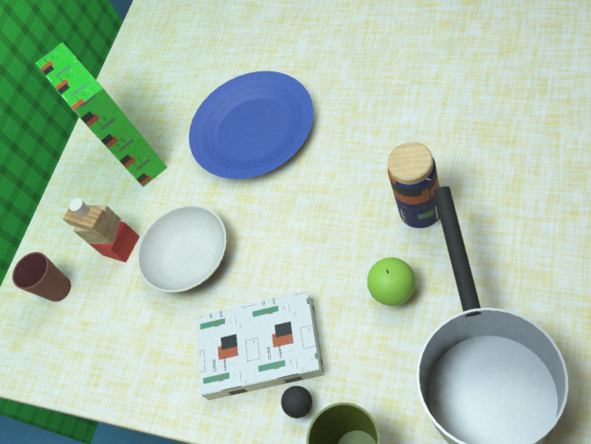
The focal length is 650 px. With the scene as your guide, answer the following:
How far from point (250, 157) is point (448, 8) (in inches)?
17.53

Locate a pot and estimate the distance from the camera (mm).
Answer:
(488,364), 859 mm

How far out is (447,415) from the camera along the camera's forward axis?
844 millimetres

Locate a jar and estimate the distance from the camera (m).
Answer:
(414, 184), 0.876 m

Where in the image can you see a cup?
(34,270)

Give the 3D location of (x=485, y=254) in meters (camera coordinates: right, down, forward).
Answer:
(0.271, 0.046, 0.936)

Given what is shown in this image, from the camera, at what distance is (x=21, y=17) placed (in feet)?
4.436

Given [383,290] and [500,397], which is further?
[383,290]

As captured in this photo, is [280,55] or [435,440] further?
[280,55]

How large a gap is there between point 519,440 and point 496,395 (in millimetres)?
59

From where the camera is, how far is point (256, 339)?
36.93 inches

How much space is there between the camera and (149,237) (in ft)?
3.524

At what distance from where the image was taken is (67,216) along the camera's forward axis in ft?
3.374

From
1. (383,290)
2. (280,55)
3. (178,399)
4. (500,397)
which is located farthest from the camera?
(280,55)

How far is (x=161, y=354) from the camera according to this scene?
1003 mm

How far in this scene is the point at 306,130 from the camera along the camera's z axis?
43.46 inches

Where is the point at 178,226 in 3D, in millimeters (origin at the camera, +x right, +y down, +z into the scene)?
(-194, 8, 1089)

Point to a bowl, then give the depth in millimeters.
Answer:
[181,248], 1080 millimeters

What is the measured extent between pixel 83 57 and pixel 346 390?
1057 mm

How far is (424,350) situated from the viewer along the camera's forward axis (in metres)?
0.799

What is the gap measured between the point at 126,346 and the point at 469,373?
20.50 inches
